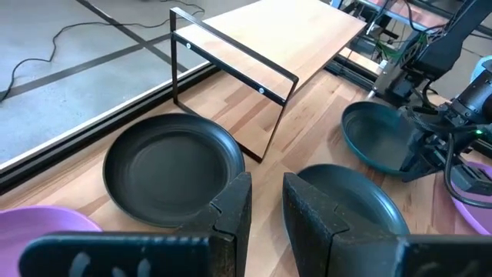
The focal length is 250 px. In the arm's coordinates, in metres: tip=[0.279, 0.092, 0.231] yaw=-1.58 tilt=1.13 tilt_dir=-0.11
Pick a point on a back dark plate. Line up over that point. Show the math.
Back dark plate: at (173, 165)
Where the gripper would land: below the image
Gap right in the image ≈ -0.079 m
Gap up in the image ≈ 0.175 m
Image right, in the arm's axes = (cos(yaw), sin(yaw)) = (cos(-1.58), sin(-1.58)) = (-0.009, -1.000)
Image up, in the arm's axes = (-sin(yaw), cos(yaw)) = (1.000, -0.009)
Move = gap right × image right + gap up × image up = -0.079 × (-0.009, -1.000) + 0.175 × (1.000, -0.009) = (0.176, 0.077) m
Goal = tip + move = (0.279, 0.092) + (0.176, 0.077) = (0.455, 0.169) m
Distance to move = √(0.176² + 0.077²) = 0.192 m
Lined up before the move (within 0.02 m)? 0.192 ≥ 0.02, so no
